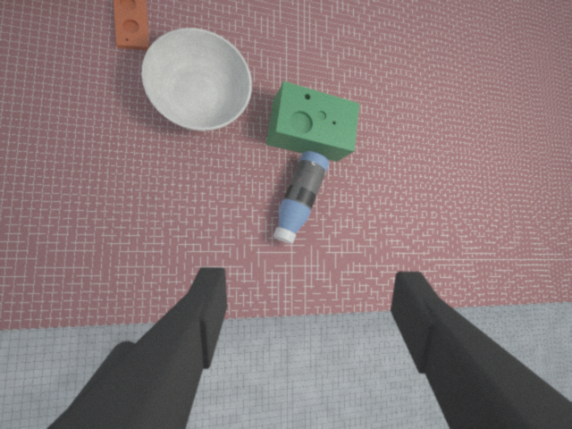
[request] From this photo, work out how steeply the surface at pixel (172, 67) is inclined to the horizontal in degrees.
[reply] 39
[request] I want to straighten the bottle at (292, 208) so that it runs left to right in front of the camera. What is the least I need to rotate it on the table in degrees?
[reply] 67
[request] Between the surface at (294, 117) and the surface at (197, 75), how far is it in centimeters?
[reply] 15.7
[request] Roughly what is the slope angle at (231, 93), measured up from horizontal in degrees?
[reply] 41
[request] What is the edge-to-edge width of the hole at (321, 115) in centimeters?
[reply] 1.4
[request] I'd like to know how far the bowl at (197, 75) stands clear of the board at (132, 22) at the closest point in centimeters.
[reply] 3.2
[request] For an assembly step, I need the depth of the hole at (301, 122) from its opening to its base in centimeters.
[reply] 0.8
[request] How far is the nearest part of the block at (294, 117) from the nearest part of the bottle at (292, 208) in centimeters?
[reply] 0.6
